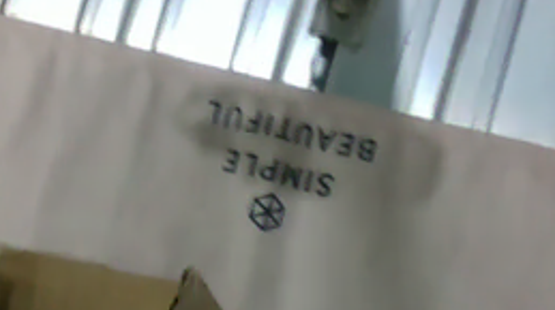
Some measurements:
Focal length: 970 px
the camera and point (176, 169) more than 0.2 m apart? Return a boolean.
true

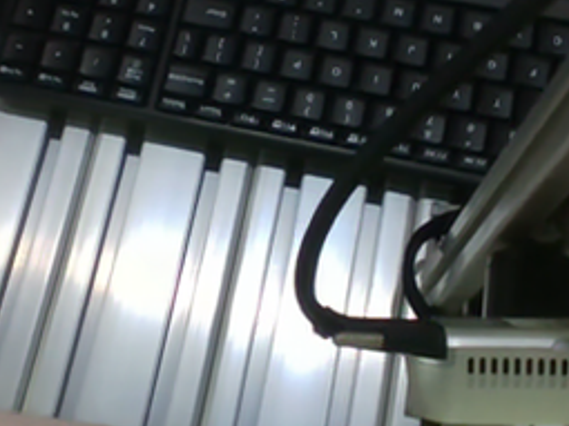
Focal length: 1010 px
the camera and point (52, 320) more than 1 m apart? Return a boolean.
false

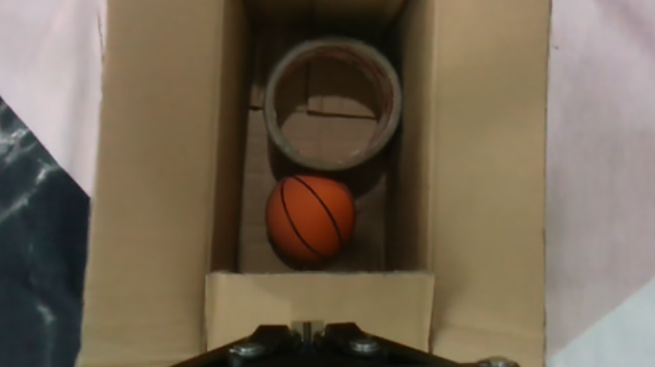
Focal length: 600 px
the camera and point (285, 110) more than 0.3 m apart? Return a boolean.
true

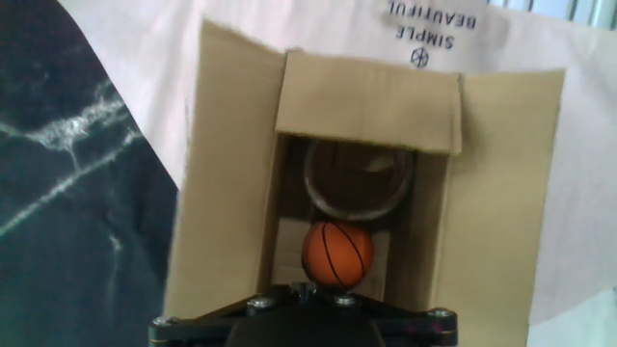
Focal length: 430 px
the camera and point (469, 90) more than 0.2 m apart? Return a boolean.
true

